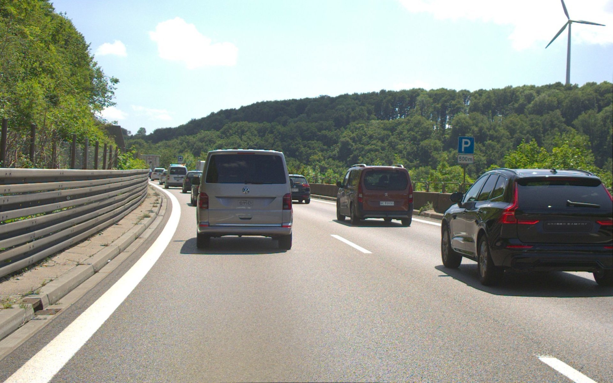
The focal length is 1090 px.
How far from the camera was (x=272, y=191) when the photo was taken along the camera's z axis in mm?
20199

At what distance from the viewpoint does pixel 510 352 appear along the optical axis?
946cm

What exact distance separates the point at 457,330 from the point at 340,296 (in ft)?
10.2

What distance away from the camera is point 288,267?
686 inches

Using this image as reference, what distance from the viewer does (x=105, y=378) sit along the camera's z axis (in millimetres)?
8002

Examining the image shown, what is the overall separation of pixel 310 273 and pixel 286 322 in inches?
219

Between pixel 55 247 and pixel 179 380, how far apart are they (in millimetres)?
8892

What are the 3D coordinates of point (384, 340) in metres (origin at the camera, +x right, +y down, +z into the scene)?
(0.73, 1.39, 9.97)

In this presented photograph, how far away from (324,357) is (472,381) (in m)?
1.36

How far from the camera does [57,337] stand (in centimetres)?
1003

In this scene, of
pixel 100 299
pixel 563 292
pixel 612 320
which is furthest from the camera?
pixel 563 292

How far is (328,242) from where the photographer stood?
24141 millimetres

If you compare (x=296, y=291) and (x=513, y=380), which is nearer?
(x=513, y=380)

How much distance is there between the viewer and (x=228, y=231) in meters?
20.1

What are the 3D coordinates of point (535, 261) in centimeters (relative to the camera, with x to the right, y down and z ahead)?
(290, 92, 1375)

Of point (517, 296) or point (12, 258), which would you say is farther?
point (517, 296)

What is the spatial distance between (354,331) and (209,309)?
214 cm

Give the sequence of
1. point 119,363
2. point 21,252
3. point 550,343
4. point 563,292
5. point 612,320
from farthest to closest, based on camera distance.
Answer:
point 563,292 → point 21,252 → point 612,320 → point 550,343 → point 119,363

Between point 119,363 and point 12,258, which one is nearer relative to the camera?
point 119,363

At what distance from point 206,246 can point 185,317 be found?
962cm

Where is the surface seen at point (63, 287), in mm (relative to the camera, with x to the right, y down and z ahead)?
(-2871, 1180, 13037)

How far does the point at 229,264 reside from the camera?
17.9m

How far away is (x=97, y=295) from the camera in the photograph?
13.4m
